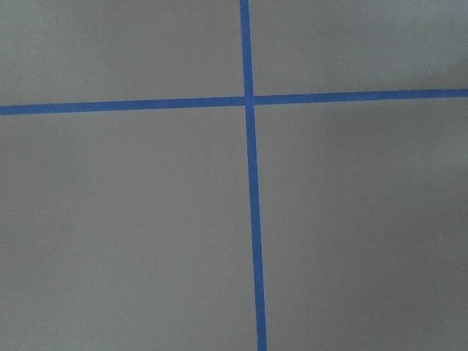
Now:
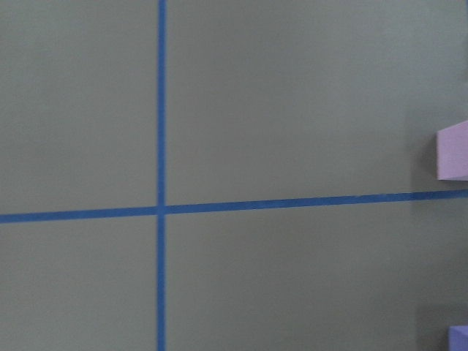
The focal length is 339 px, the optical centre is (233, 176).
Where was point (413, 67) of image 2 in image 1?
out of view
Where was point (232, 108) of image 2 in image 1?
out of view
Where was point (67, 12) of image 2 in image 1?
out of view
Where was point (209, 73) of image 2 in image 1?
out of view
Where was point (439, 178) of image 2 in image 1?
out of view
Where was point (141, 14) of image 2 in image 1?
out of view
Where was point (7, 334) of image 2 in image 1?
[209, 188]
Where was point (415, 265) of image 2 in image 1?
out of view
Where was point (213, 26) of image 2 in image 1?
out of view
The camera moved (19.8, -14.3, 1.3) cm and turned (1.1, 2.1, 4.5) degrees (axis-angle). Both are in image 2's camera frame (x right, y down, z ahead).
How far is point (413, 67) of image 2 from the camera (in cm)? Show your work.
Match in image 1: out of view, so can't triangulate
Depth by eye ≈ 40.4 cm
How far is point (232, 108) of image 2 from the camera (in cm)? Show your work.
Match in image 1: out of view, so can't triangulate
Depth by eye ≈ 38.5 cm
